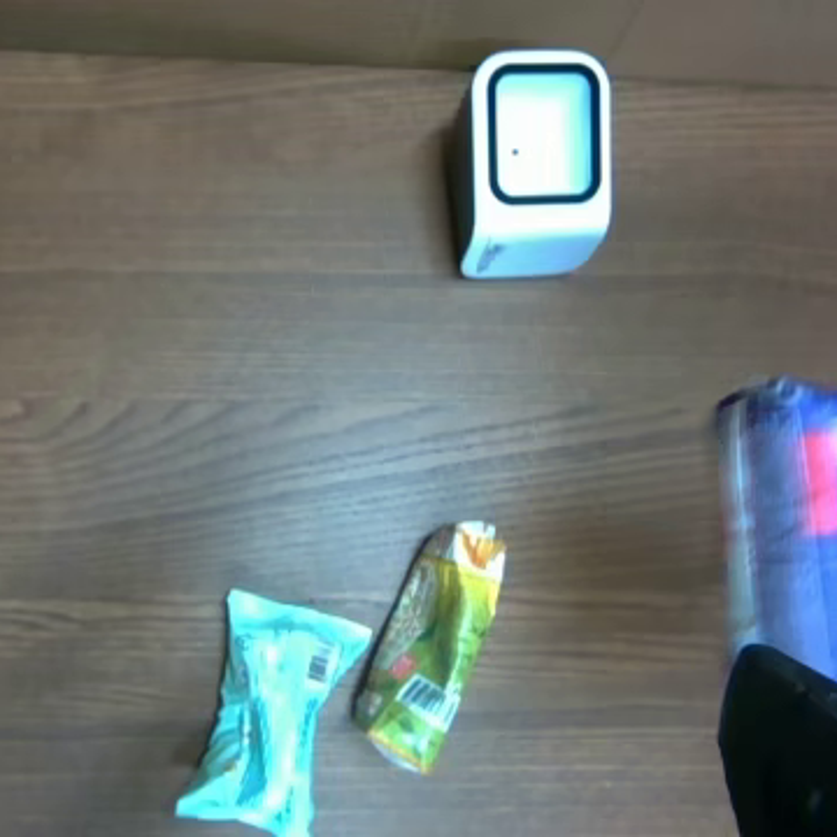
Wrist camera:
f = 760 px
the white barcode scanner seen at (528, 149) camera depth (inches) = 18.3
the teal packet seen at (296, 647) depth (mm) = 431
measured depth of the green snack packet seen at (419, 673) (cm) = 41.4
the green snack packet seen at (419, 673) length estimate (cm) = 13.5
